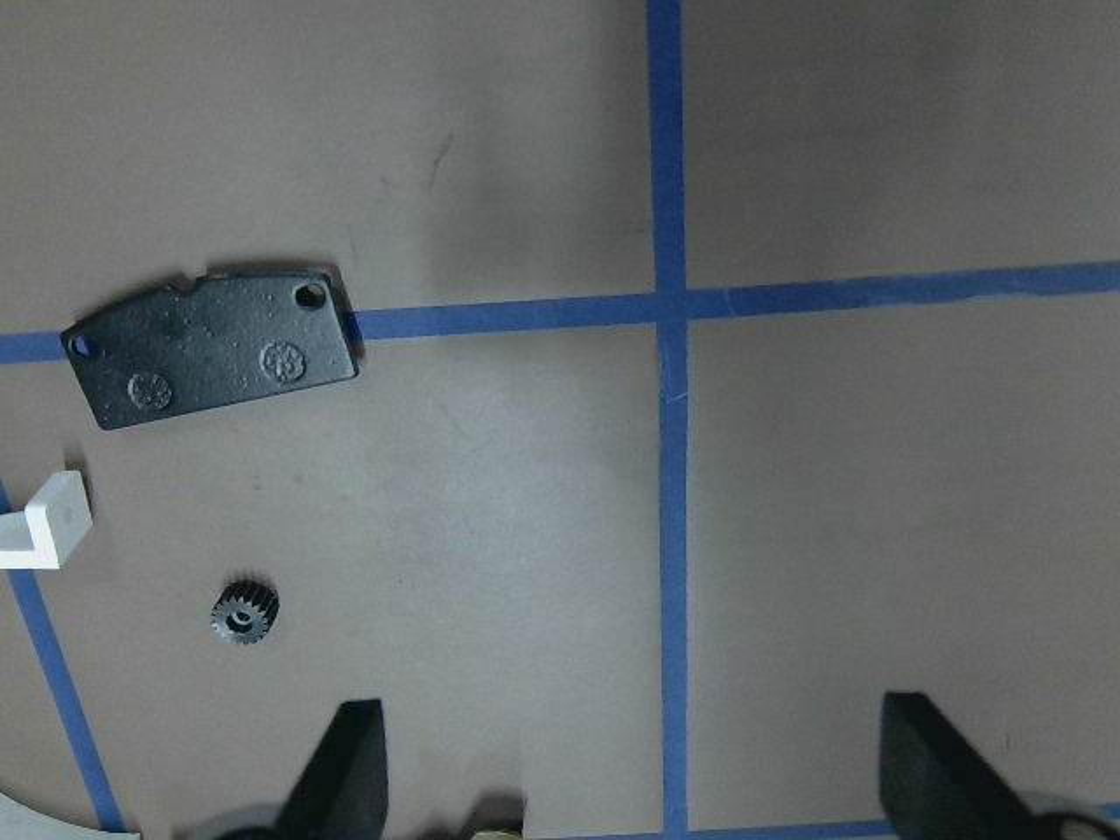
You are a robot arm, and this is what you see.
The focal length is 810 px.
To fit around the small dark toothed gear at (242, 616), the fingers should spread 2.1 centimeters.
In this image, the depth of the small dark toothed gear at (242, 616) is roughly 30.4 centimeters.
